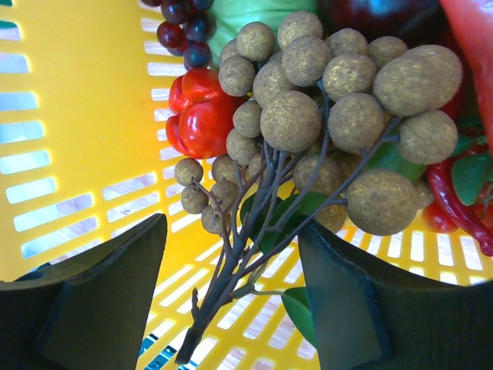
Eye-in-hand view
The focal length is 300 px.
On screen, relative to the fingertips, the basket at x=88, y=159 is higher.
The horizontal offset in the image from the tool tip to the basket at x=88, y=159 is 9.0 cm left.
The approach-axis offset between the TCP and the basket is 4.8 cm.
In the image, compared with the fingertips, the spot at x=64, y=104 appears higher.
